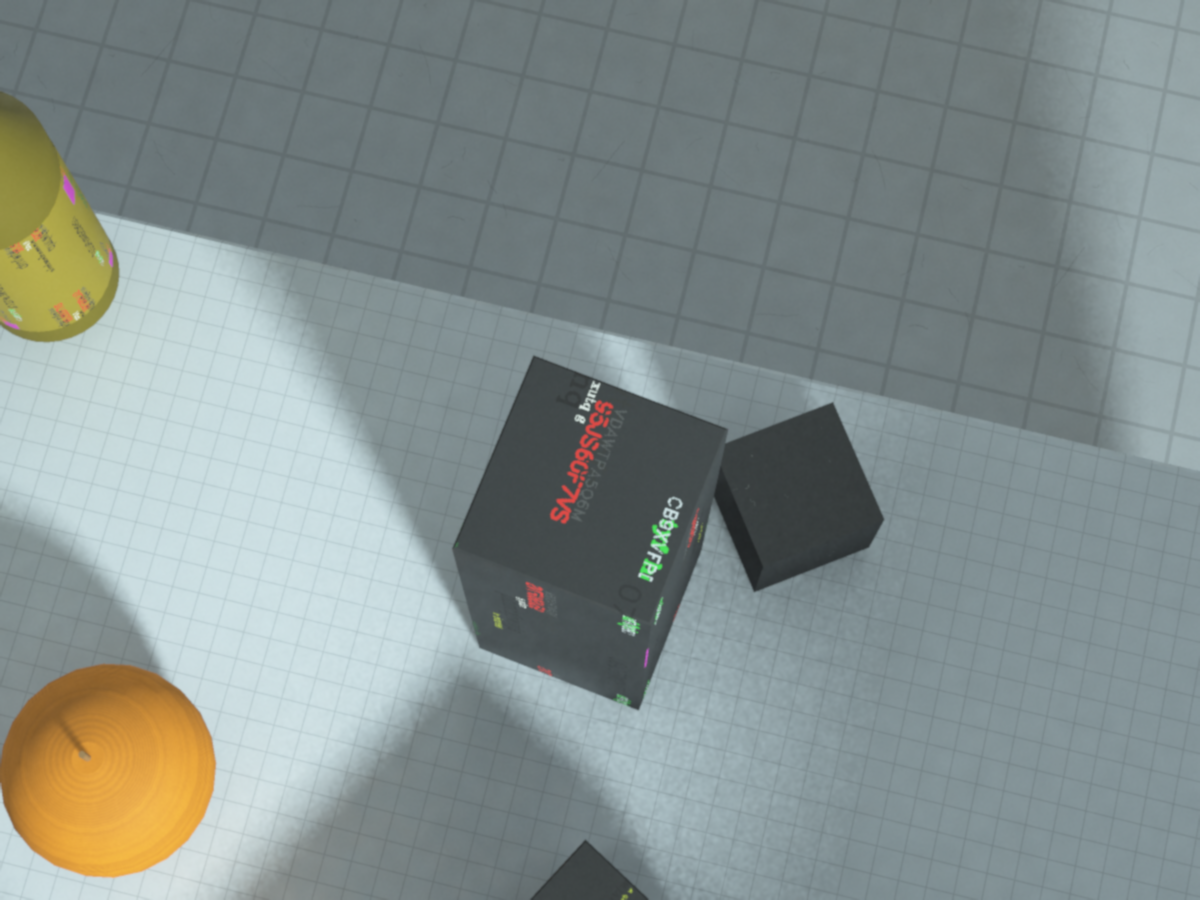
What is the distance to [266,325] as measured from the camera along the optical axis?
96.2cm

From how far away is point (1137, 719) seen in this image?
0.92m

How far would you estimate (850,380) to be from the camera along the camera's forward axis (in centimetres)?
165.6

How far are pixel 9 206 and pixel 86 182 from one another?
2.903ft

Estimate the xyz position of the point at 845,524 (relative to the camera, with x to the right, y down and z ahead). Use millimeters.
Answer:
(96, 29, 888)

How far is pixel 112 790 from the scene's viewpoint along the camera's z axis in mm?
839

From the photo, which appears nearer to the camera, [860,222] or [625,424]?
[625,424]

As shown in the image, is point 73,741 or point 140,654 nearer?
point 73,741

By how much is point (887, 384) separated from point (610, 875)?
0.87 m

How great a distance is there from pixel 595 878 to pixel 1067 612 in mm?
233

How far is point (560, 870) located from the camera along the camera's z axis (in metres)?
0.84

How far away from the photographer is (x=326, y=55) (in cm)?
172.0

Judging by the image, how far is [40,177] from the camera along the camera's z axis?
837mm

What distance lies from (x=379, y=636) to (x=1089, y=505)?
29.8 centimetres

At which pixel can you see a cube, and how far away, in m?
[795,497], 0.891 m

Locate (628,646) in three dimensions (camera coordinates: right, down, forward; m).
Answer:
(0.010, 0.068, 0.788)

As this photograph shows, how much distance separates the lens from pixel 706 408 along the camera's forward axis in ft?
3.13

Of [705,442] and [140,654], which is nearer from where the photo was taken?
[705,442]
